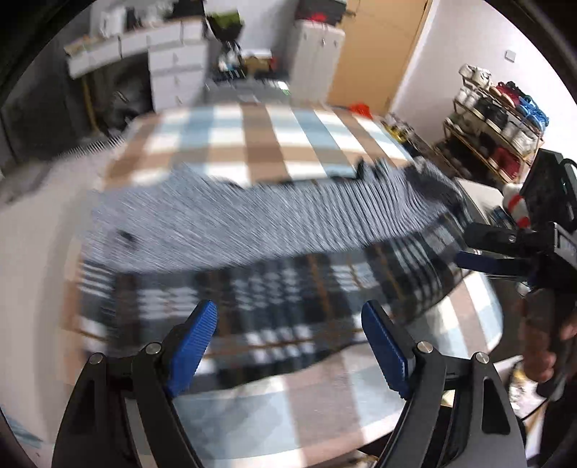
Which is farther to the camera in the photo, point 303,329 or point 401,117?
point 401,117

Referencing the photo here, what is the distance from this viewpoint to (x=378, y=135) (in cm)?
47.2

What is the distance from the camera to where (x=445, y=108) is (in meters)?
1.080

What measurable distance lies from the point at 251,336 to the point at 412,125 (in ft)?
6.502

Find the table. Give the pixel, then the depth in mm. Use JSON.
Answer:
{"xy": [251, 137], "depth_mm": 370}

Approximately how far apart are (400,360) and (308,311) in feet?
0.420

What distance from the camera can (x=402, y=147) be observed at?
46.4 cm

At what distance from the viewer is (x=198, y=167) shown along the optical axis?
0.305 metres

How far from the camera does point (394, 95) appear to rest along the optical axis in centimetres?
152.3

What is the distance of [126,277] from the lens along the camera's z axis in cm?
17.2

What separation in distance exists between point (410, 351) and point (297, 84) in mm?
1346

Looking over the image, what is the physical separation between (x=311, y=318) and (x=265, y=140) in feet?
1.050

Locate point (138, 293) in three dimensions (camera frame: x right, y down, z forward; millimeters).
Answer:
(-136, 43, 167)

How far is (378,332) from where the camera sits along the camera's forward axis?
3.32 inches

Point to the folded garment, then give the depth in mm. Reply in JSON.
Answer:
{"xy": [251, 252], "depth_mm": 214}

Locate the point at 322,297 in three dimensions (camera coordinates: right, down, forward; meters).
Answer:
(0.032, 0.046, 0.198)

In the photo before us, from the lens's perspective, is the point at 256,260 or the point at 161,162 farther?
the point at 161,162

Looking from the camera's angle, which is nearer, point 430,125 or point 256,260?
point 256,260

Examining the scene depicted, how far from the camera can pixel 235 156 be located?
0.330m
